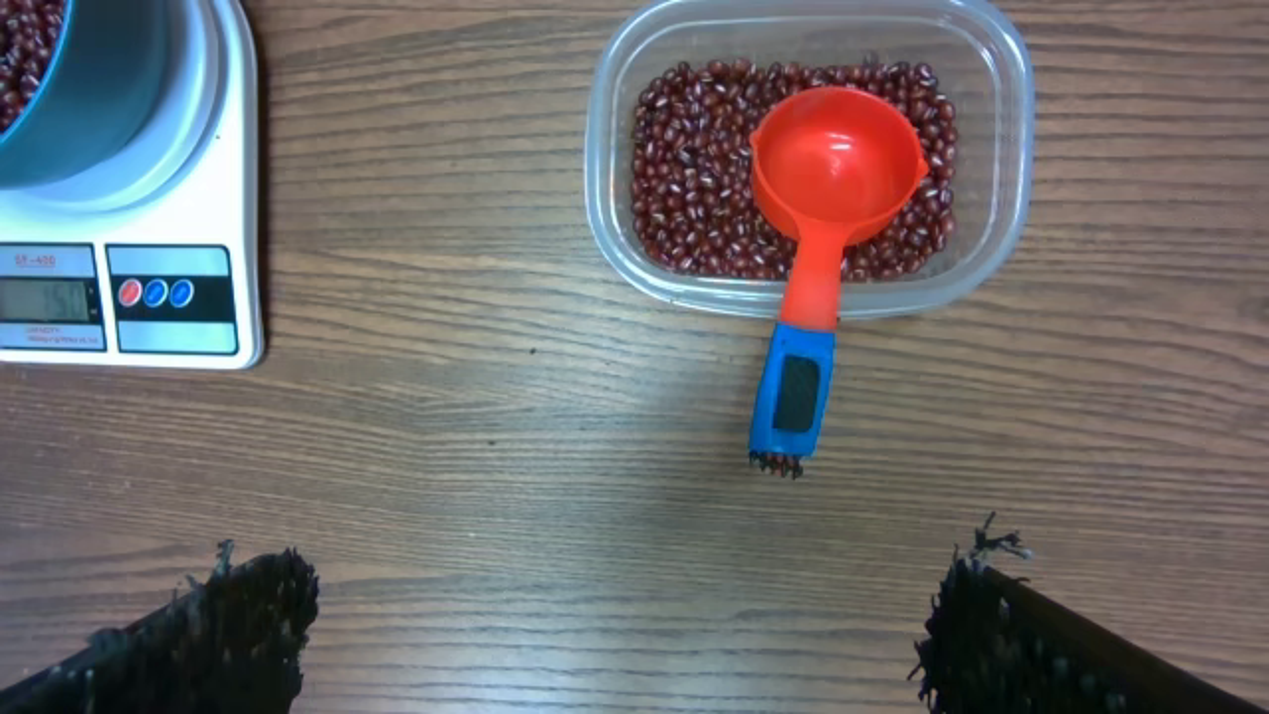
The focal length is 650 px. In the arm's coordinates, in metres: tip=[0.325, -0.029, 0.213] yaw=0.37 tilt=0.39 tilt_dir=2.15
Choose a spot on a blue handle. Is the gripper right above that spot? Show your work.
Blue handle: at (782, 429)
Where the gripper would land: (670, 404)
Gap right in the picture ≈ 0.040 m
Gap up in the picture ≈ 0.004 m
Picture right, in the arm's axes = (cos(yaw), sin(yaw)) = (cos(0.37), sin(0.37)) = (0.932, 0.362)
Picture up, in the arm's axes = (-sin(yaw), cos(yaw)) = (-0.362, 0.932)
Move = gap right × picture right + gap up × picture up = 0.040 × (0.932, 0.362) + 0.004 × (-0.362, 0.932) = (0.036, 0.018) m
Target = tip + move = (0.325, -0.029) + (0.036, 0.018) = (0.361, -0.011) m
Distance to move = √(0.036² + 0.018²) = 0.040 m
Lined up (within 0.02 m)? 0.040 ≥ 0.02, so no
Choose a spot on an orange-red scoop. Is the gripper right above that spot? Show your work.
Orange-red scoop: at (839, 165)
Where the gripper would land: (670, 404)
Gap right in the picture ≈ 0.072 m
Gap up in the picture ≈ 0.106 m
Picture right, in the arm's axes = (cos(yaw), sin(yaw)) = (cos(0.37), sin(0.37)) = (0.932, 0.362)
Picture up, in the arm's axes = (-sin(yaw), cos(yaw)) = (-0.362, 0.932)
Move = gap right × picture right + gap up × picture up = 0.072 × (0.932, 0.362) + 0.106 × (-0.362, 0.932) = (0.029, 0.125) m
Target = tip + move = (0.325, -0.029) + (0.029, 0.125) = (0.354, 0.096) m
Distance to move = √(0.029² + 0.125²) = 0.128 m
Lined up (within 0.02 m)? 0.128 ≥ 0.02, so no
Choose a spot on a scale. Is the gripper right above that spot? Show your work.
Scale: at (129, 258)
Where the gripper would land: (670, 404)
Gap right in the picture ≈ -0.269 m
Gap up in the picture ≈ 0.071 m
Picture right, in the arm's axes = (cos(yaw), sin(yaw)) = (cos(0.37), sin(0.37)) = (0.932, 0.362)
Picture up, in the arm's axes = (-sin(yaw), cos(yaw)) = (-0.362, 0.932)
Move = gap right × picture right + gap up × picture up = -0.269 × (0.932, 0.362) + 0.071 × (-0.362, 0.932) = (-0.276, -0.031) m
Target = tip + move = (0.325, -0.029) + (-0.276, -0.031) = (0.049, -0.060) m
Distance to move = √((-0.276)² + (-0.031)²) = 0.278 m
Lined up (within 0.02 m)? 0.278 ≥ 0.02, so no
